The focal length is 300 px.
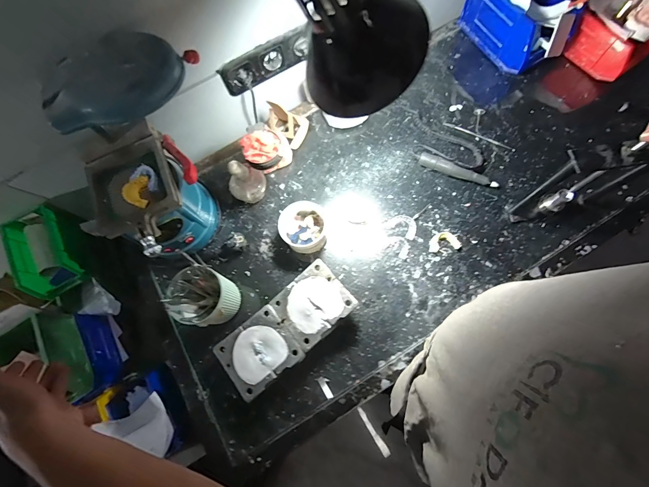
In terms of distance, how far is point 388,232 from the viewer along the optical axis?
630mm

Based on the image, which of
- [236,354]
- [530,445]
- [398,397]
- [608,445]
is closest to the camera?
[608,445]

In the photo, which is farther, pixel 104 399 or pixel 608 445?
pixel 104 399

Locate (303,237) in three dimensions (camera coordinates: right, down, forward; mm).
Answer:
(-44, -13, 630)

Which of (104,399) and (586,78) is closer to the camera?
(104,399)

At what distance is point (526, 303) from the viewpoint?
0.292 meters

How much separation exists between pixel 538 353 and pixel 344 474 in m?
1.208

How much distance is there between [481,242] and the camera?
1.995 ft

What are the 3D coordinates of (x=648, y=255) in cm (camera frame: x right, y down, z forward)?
(156.6, 6.0, 147.3)

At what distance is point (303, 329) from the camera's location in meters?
0.547

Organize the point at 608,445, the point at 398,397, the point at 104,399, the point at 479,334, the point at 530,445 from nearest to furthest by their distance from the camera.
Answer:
1. the point at 608,445
2. the point at 530,445
3. the point at 479,334
4. the point at 398,397
5. the point at 104,399

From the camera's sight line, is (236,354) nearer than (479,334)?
No

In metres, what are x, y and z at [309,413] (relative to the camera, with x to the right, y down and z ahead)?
(-0.027, 0.303, 0.545)

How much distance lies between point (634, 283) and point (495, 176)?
472 mm

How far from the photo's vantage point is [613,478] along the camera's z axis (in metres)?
0.133

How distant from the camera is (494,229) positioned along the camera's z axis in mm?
614

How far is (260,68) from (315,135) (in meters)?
0.177

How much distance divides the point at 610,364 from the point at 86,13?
1052 mm

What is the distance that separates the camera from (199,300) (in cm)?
55.8

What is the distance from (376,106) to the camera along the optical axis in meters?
0.358

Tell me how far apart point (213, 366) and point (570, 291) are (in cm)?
56.4

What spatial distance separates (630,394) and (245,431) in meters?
0.557

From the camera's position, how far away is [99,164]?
54.1cm
